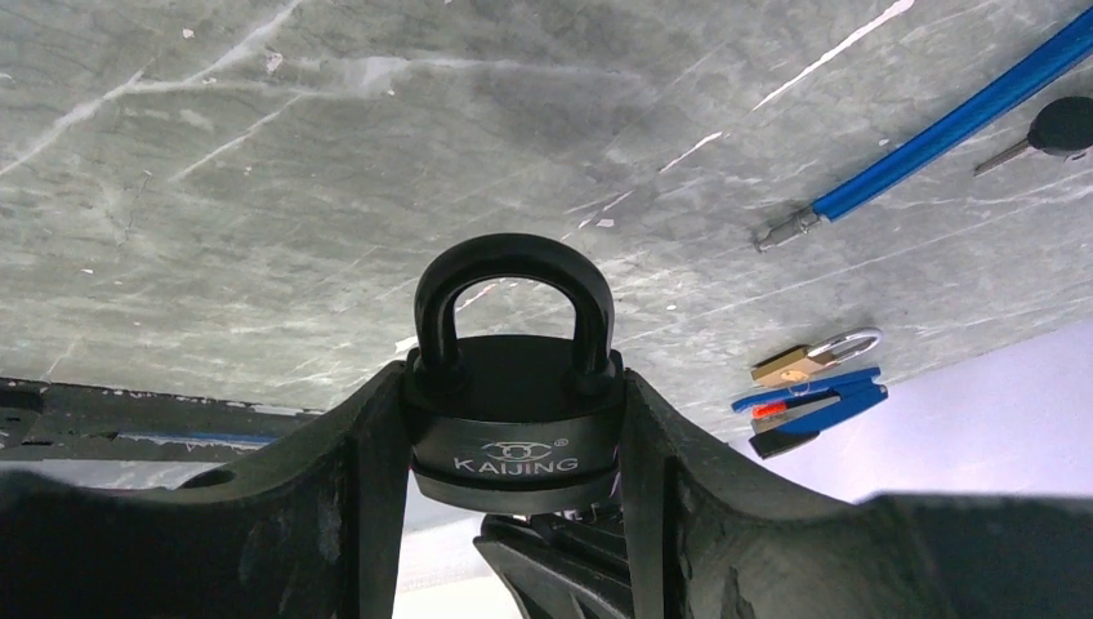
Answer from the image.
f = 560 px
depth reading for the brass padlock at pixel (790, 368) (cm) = 46.7
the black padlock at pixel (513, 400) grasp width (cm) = 5.4
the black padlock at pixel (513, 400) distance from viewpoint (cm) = 13.1
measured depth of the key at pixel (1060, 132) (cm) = 21.7
